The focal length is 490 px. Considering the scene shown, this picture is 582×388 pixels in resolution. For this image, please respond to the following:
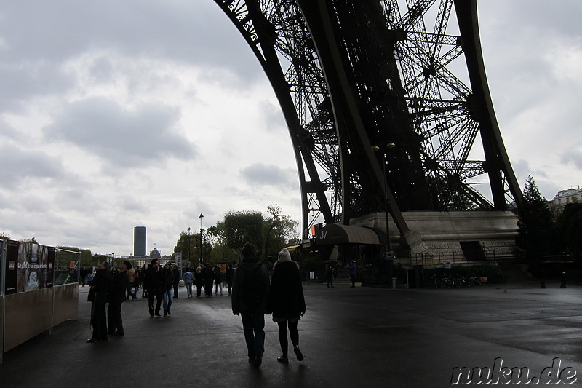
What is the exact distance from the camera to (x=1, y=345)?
24.9 ft

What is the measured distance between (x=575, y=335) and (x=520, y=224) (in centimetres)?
2955

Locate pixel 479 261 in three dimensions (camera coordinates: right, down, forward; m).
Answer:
(14.02, 5.02, 36.16)

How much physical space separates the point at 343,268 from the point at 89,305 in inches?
955

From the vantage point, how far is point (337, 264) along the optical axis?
139ft

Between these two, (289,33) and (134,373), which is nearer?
(134,373)

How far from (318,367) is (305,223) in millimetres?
47930

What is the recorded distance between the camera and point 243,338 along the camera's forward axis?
9.47 meters

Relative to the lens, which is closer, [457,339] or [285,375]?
[285,375]

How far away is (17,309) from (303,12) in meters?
28.0

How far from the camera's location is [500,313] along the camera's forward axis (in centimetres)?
1278

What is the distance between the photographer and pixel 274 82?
49.3 meters

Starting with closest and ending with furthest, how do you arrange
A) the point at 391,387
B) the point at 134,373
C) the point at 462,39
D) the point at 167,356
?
the point at 391,387, the point at 134,373, the point at 167,356, the point at 462,39

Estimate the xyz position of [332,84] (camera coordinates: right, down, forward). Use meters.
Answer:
(2.94, -7.80, 34.81)

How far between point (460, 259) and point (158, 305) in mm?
28443

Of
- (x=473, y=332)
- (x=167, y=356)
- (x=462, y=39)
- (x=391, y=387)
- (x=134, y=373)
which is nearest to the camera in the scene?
(x=391, y=387)

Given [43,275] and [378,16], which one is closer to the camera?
[43,275]

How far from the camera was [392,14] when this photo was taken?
3644cm

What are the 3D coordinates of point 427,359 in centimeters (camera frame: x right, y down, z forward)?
(193, 235, 690)

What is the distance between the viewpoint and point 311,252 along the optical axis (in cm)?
4659

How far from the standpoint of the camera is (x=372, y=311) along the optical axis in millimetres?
14492

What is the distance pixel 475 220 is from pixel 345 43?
1820 centimetres

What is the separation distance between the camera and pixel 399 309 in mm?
14734
